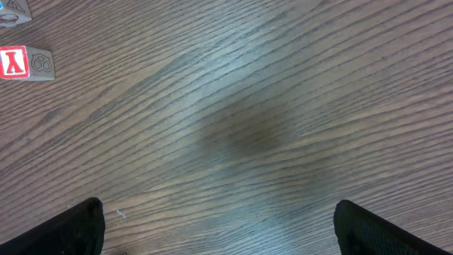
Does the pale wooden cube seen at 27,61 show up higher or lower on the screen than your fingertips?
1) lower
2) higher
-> 2)
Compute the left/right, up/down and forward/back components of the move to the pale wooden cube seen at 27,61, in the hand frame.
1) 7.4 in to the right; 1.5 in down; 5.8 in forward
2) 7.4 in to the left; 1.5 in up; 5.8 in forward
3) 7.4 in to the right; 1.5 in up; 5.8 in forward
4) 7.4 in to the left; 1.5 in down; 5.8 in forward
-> 2)
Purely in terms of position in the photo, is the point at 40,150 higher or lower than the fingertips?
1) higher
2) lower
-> 1)
